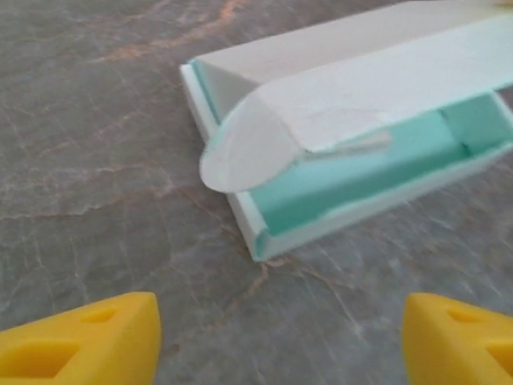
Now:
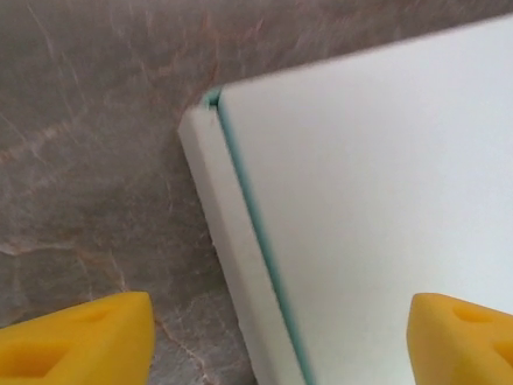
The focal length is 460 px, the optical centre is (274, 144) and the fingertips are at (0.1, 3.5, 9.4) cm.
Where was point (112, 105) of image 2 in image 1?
[156, 101]
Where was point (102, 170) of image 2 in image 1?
[153, 130]
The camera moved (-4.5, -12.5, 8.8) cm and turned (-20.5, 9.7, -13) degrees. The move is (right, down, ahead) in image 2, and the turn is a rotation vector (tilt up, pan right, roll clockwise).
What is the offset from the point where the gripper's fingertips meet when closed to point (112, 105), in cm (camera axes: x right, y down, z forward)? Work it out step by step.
In image 1: (156, 101)
Lens distortion: small
Without the rotation = (156, 101) rotated by (20.5, -9.7, 13) degrees = (84, -129)
Parallax in y = -129 − 105 = -234 px
Pixels from centre = -129 − 144 = -273 px
Depth = (focal length × move down − pixels from centre × move ahead) ÷ parallax = (460 × (-12.5) − (-273) × 8.8) ÷ (-234) = (-5750 − (-2402.4)) ÷ (-234) = -3347.6 ÷ (-234) = 14.3 cm
Right of the camera = (x − centre x) × depth ÷ focal length = (112 − 274) × 14.3 ÷ 460 = -5.0 cm
Down from the camera = (y − centre y) × depth ÷ focal length = (105 − 144) × 14.3 ÷ 460 = -1.2 cm
Offset = (right, down, depth) − fingertips = (-5.0, -1.2, 14.3) − (0.1, 3.5, 9.4) = (-5.1, -4.7, 4.9) cm
Would closing now pinch that exact spot? no
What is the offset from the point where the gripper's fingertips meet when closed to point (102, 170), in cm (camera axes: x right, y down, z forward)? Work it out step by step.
In image 1: (153, 130)
Lens distortion: small
Without the rotation = (153, 130) rotated by (20.5, -9.7, 13) degrees = (77, -93)
Parallax in y = -93 − 170 = -263 px
Pixels from centre = -93 − 144 = -237 px
Depth = (focal length × move down − pixels from centre × move ahead) ÷ parallax = (460 × (-12.5) − (-237) × 8.8) ÷ (-263) = (-5750 − (-2085.6)) ÷ (-263) = -3664.4 ÷ (-263) = 13.9 cm
Right of the camera = (x − centre x) × depth ÷ focal length = (102 − 274) × 13.9 ÷ 460 = -5.2 cm
Down from the camera = (y − centre y) × depth ÷ focal length = (170 − 144) × 13.9 ÷ 460 = 0.8 cm
Offset = (right, down, depth) − fingertips = (-5.2, 0.8, 13.9) − (0.1, 3.5, 9.4) = (-5.3, -2.7, 4.5) cm
Would closing now pinch that exact spot? no
